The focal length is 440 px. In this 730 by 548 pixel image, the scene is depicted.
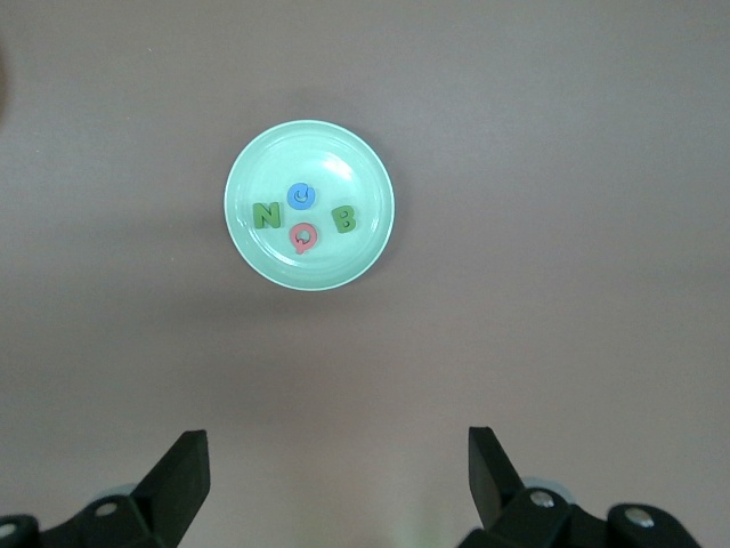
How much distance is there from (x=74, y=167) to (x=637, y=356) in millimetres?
756

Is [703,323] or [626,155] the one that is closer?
[626,155]

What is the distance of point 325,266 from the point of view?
0.55m

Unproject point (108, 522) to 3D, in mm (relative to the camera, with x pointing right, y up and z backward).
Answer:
(-58, -56, -99)

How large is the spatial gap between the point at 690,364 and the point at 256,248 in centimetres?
59.3

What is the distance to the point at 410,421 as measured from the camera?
60.9cm

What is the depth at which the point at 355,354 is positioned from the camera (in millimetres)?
586

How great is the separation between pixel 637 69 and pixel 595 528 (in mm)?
562

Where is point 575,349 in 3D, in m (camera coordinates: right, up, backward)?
(0.276, -0.098, -0.583)

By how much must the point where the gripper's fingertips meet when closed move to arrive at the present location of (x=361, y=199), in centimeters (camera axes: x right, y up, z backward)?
(0.3, 15.2, -37.1)

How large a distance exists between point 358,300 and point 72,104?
16.21 inches

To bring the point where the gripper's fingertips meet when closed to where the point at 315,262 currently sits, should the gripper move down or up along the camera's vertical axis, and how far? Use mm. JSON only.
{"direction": "up", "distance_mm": 77}

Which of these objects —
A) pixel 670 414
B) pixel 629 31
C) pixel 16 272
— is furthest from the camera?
pixel 670 414

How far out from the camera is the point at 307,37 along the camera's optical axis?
19.55 inches

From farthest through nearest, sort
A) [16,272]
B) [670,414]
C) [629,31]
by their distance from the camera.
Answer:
[670,414] > [16,272] > [629,31]

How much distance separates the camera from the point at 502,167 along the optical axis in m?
0.53

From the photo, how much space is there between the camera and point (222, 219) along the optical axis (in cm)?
54.4

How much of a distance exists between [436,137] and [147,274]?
15.69 inches

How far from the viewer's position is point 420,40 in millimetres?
497

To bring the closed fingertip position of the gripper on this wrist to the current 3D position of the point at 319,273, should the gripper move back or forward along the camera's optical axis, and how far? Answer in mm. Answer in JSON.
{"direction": "forward", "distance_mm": 383}

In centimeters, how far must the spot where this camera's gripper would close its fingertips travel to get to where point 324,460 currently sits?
50.4

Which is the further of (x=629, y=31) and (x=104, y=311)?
(x=104, y=311)

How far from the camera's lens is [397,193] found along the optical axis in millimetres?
536

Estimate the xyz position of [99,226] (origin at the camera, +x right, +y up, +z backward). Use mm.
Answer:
(-334, 61, -546)

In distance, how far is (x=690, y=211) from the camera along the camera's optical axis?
1.773ft

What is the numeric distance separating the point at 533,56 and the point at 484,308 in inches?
11.96

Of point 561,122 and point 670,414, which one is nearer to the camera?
point 561,122
